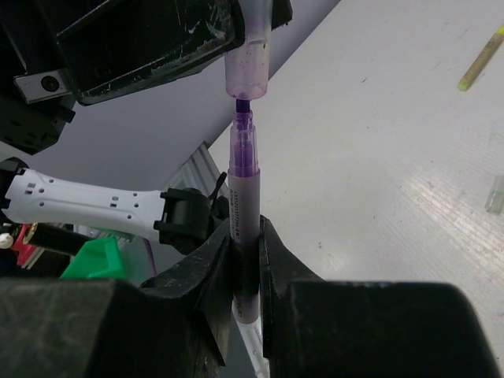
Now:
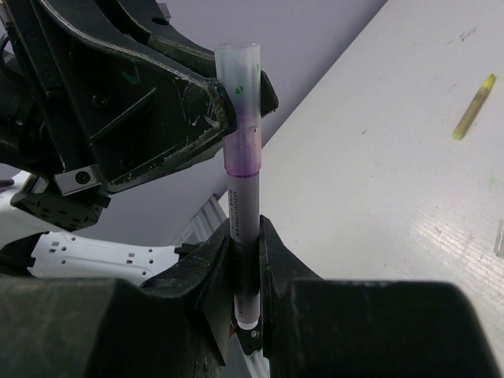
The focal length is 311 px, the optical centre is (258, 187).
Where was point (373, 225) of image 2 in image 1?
[365, 177]
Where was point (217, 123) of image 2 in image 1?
moved
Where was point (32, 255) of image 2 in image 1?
[6, 196]
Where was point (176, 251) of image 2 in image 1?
[162, 196]
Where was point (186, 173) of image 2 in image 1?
[174, 118]
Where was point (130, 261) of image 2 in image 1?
[114, 205]
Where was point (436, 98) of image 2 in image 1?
[445, 45]
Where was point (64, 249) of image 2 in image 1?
[41, 191]
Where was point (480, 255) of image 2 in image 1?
[471, 210]
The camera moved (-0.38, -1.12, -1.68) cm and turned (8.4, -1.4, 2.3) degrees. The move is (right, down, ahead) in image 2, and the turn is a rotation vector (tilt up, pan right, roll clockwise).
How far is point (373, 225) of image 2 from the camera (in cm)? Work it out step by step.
Match in image 1: (365, 177)
Lens distortion: small
With the camera's turn undone = (365, 177) rotated by (-8.4, 1.4, -2.3) degrees = (375, 218)
Disparity in y = 218 - 225 = -7 px, too small to triangulate
Estimated depth: about 44.4 cm
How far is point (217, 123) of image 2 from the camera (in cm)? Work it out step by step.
Match in image 1: it moved, so can't triangulate
Estimated depth: about 8.7 cm
